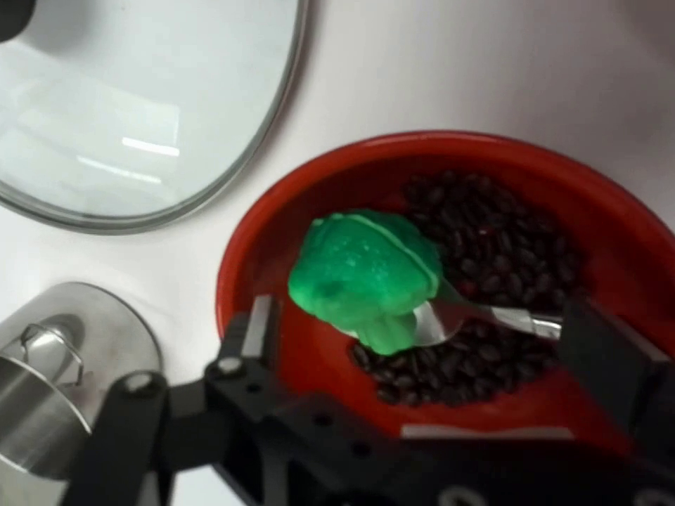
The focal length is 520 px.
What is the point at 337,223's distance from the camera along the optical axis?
0.188m

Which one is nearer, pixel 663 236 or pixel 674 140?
pixel 663 236

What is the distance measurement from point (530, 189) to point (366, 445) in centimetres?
12.3

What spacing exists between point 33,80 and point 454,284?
214mm

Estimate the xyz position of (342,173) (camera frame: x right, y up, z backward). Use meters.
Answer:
(0.002, 0.025, -0.165)

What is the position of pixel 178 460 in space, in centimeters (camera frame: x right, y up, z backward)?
(-3.4, -4.5, -11.0)

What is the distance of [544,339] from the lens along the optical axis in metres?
0.209

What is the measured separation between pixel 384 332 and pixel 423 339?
1.9cm

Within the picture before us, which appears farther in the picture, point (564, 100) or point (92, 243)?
point (92, 243)

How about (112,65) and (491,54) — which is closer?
(491,54)

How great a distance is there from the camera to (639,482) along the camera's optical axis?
77 mm

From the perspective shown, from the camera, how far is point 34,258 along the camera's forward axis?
30.0 cm

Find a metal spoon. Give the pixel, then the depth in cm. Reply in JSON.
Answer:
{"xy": [436, 324], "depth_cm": 20.5}

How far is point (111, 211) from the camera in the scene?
0.862ft

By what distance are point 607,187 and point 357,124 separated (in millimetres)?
98

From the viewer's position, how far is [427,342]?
208 mm

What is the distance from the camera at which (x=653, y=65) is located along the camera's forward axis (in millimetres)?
170

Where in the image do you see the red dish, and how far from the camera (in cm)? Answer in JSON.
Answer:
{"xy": [454, 139], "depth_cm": 14.2}

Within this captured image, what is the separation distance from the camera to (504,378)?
22.3 cm
